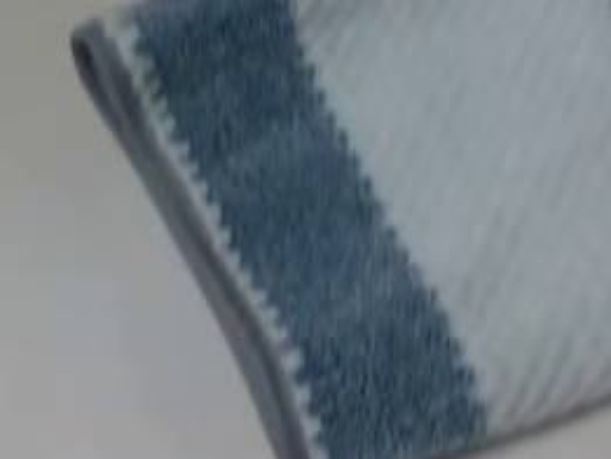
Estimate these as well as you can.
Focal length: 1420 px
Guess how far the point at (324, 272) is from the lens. about 41.7 centimeters
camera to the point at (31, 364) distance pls about 44.4 centimeters
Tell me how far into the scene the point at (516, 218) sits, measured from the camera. about 42.5 centimeters
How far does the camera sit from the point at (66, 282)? about 45.4 centimeters
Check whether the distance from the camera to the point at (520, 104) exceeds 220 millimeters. yes
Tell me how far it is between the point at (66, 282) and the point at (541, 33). about 16.9 centimeters
